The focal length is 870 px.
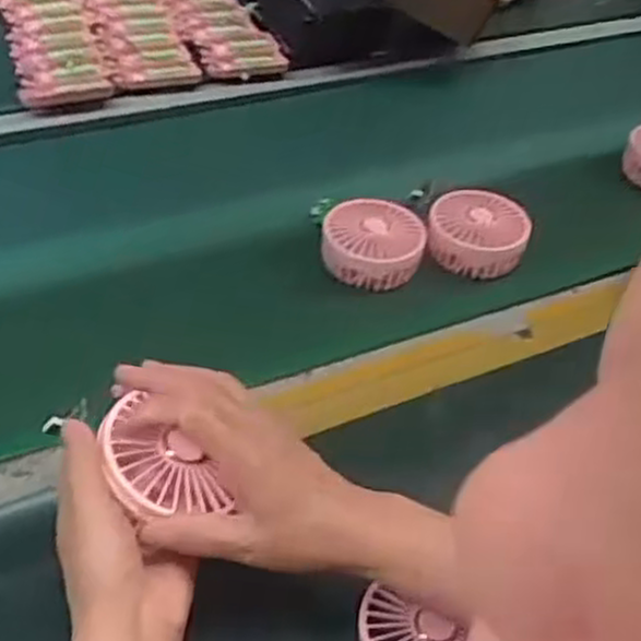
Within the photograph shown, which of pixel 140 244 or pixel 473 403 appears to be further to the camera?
pixel 140 244

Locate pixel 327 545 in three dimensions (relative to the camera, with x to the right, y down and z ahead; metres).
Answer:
(0.003, 0.118, 0.452)

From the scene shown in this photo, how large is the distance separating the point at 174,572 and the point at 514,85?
80.1cm

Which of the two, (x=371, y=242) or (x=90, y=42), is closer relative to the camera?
(x=371, y=242)

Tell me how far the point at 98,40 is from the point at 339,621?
744 millimetres

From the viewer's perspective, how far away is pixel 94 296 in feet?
2.386

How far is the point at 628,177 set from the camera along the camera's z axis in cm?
91.1

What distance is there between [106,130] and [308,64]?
27.2 centimetres

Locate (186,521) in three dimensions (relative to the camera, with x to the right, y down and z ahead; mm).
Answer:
(-69, 104, 445)

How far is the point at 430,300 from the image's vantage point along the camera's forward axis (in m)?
0.773

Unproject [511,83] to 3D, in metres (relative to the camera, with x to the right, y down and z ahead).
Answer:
(0.231, -0.286, 1.056)

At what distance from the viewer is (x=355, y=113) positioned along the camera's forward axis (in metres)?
0.990

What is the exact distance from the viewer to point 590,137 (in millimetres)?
1060

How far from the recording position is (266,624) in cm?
51.9

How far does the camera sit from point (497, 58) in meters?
1.095

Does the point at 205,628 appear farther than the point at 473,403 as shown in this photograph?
No

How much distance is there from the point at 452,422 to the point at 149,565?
0.830 feet

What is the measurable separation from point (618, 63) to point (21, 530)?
3.262ft

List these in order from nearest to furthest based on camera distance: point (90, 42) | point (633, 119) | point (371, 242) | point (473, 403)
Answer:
point (473, 403), point (371, 242), point (90, 42), point (633, 119)

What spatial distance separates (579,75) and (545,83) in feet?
0.215

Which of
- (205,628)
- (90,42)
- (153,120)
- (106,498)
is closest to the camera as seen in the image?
(106,498)

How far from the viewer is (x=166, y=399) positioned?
1.527 feet

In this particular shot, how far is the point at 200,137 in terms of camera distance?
931 millimetres
